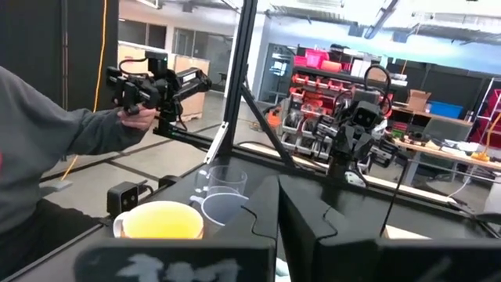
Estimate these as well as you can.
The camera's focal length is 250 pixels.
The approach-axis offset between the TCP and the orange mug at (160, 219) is 15.5 centimeters.
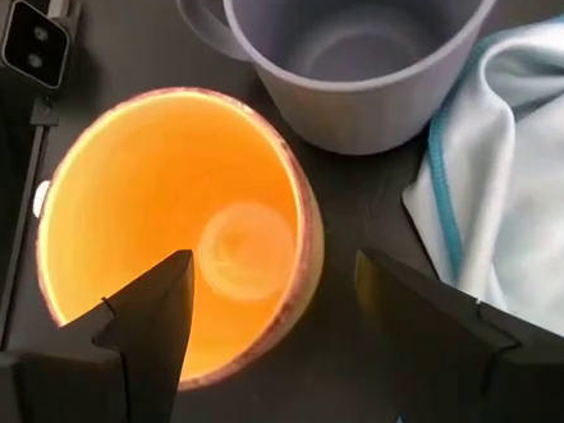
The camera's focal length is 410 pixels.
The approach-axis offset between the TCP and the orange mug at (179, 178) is 6.3 centimeters.
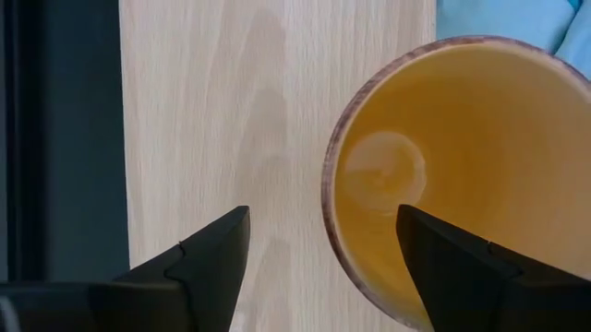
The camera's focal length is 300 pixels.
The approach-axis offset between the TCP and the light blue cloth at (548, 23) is 11.9 centimeters.
